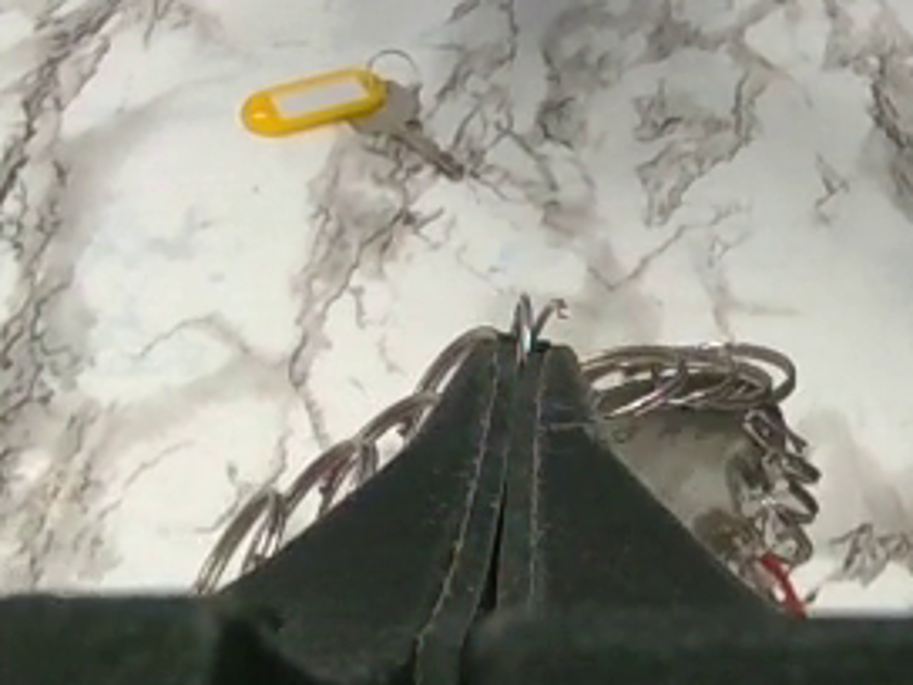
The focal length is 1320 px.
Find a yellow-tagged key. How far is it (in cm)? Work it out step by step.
Pixel: (347, 92)
Edge pixels: (243, 121), (385, 83)
Size in pixels = √((385 - 243)² + (121 - 83)²) = 147 px
True size ≈ 4.9 cm
Distance = focal length · true size / size in pixels = 1320 · 4.9 / 147 = 44.0 cm
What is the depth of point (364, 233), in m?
0.404
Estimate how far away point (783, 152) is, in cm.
45.7
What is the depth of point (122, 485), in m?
0.329
